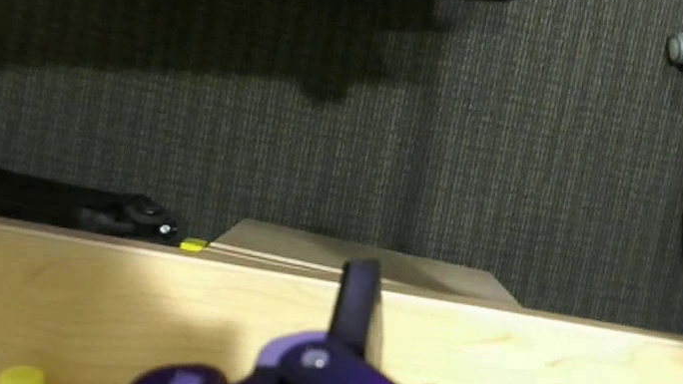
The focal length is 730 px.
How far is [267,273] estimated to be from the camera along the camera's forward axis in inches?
17.29

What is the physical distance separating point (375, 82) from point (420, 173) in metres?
0.163

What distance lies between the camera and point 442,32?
118.7cm

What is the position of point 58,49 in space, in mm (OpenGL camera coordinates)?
(-426, 217, -1207)

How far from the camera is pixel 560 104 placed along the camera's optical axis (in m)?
1.183

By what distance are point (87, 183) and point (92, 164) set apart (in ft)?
0.101

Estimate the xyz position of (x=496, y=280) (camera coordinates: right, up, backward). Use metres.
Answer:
(0.240, -0.137, -1.106)

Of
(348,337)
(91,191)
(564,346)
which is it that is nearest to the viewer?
(348,337)

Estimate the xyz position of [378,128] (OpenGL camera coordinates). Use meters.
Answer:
(0.063, 0.103, -1.193)

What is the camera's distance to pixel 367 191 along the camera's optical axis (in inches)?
47.09

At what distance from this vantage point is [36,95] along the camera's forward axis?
121.2cm

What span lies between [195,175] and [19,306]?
2.532 ft

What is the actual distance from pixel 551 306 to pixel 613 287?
11.2 centimetres

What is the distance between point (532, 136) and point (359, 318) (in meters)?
1.105

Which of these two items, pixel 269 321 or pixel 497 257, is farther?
pixel 497 257

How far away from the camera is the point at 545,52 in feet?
3.879

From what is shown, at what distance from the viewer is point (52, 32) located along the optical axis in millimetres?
1206

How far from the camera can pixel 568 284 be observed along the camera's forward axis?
118.9 cm

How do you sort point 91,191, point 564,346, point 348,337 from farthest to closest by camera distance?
1. point 91,191
2. point 564,346
3. point 348,337

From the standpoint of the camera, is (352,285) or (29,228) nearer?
(352,285)

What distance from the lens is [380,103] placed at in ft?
3.910

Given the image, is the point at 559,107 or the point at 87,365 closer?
the point at 87,365

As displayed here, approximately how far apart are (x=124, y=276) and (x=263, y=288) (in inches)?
3.07
